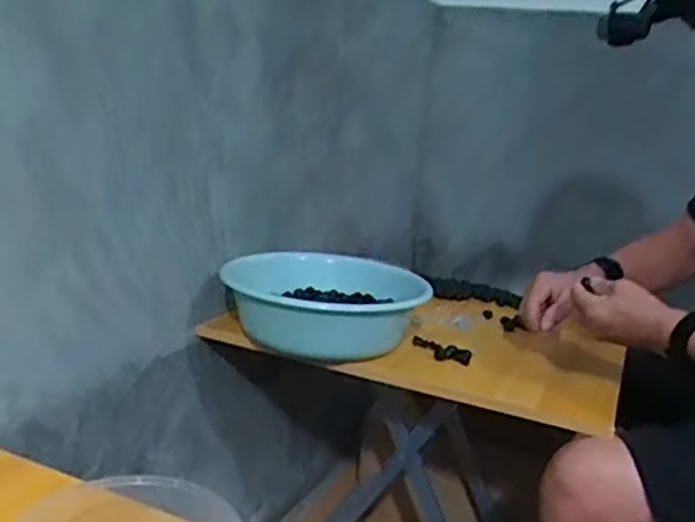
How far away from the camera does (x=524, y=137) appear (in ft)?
4.22

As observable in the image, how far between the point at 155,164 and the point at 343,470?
83.6cm

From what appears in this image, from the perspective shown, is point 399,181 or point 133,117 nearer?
point 133,117

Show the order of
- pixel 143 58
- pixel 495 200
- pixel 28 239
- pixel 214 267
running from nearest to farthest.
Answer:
pixel 28 239, pixel 143 58, pixel 214 267, pixel 495 200

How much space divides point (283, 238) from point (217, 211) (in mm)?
155

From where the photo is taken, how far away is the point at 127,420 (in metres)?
0.90

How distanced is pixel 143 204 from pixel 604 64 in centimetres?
58.6

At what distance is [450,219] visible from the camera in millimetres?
1733

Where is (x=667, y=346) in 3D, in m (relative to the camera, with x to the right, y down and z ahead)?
(0.331, 0.088, 0.742)

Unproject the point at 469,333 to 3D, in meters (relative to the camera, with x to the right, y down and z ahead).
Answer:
(0.173, 0.102, 1.019)

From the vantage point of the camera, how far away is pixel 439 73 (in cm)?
133.0

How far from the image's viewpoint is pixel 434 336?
39.15 inches

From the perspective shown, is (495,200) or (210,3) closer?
(210,3)

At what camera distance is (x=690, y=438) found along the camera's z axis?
76.3cm

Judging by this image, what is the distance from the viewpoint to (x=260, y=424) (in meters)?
1.20

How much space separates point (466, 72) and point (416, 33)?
0.379 feet

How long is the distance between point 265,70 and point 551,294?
48.3 centimetres

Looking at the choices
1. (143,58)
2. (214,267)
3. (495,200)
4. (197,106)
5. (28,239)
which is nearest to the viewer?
(28,239)

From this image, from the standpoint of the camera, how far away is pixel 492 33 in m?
1.10

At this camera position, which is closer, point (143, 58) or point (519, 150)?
point (143, 58)

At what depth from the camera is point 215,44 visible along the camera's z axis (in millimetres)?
888

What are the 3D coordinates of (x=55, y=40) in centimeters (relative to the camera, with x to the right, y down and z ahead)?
(-27.7, -21.0, 68.3)

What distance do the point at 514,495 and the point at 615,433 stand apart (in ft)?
1.87
